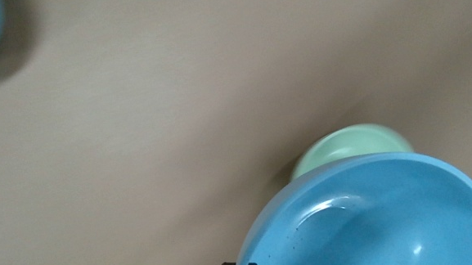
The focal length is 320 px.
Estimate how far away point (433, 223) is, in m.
0.166
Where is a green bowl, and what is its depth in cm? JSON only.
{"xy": [363, 138], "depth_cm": 33.7}
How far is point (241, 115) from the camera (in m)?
0.333
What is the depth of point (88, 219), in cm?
32.7
